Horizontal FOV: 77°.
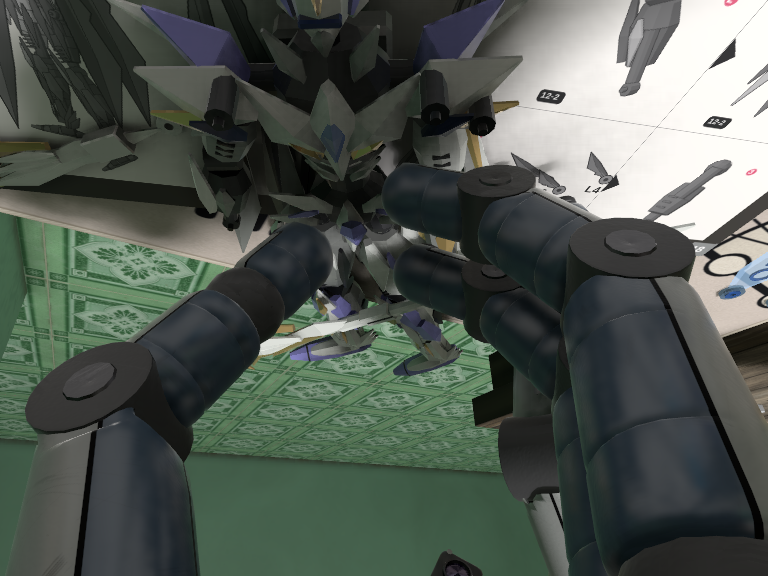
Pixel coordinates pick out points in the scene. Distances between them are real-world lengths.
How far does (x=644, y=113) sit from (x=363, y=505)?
2.392m

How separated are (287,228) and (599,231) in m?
0.071

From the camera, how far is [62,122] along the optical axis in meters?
0.155

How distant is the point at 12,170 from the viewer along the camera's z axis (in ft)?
0.547

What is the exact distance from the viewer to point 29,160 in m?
0.162

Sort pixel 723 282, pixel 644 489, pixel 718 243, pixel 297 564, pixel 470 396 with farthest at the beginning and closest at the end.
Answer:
1. pixel 297 564
2. pixel 470 396
3. pixel 723 282
4. pixel 718 243
5. pixel 644 489

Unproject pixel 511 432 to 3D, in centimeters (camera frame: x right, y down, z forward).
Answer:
(3.0, 3.4, 11.6)

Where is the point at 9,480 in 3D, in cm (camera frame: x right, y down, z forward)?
(-131.4, 67.5, 170.0)

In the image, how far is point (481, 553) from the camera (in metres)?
2.476

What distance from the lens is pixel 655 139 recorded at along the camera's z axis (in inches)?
6.61

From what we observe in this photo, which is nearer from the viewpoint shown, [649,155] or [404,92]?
[404,92]

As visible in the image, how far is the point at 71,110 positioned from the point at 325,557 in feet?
7.564

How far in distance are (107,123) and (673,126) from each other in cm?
18.6

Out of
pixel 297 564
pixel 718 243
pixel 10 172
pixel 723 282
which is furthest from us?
pixel 297 564

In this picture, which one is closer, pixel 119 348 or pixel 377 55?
pixel 119 348

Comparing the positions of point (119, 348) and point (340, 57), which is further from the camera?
point (340, 57)

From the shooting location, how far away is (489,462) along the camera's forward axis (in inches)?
96.58

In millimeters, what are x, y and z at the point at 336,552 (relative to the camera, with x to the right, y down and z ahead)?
(-209, 1163, 2131)

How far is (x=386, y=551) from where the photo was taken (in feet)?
7.353

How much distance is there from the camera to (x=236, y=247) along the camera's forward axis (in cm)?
22.4

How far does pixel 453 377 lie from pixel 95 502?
1265 millimetres

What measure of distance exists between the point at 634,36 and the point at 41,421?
0.535 ft

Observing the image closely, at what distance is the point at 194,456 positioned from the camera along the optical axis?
2022mm
